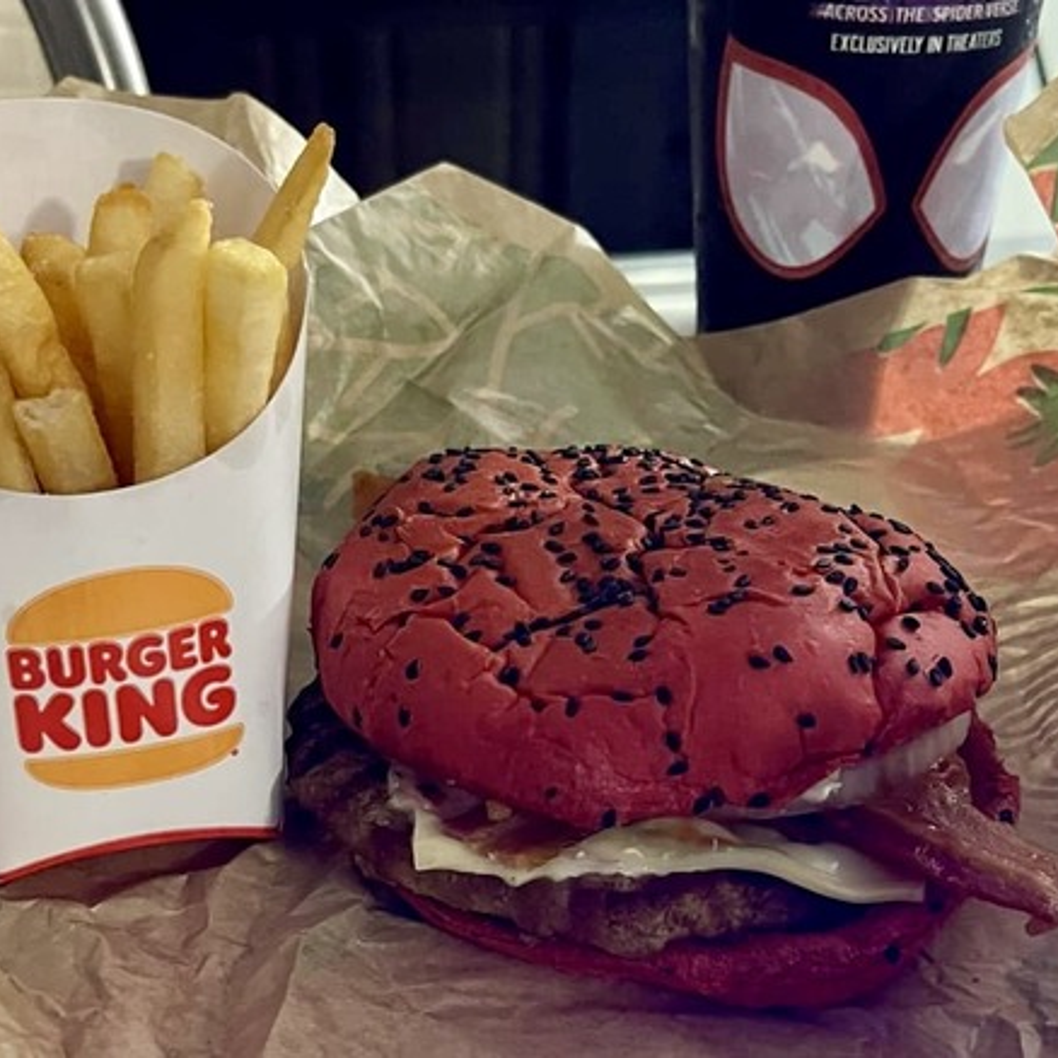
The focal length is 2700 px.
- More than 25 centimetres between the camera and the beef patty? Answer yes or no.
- Yes
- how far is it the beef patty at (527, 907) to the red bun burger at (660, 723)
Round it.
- It's about 4 centimetres.
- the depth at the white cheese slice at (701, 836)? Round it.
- The white cheese slice at (701, 836) sits about 47 centimetres away.
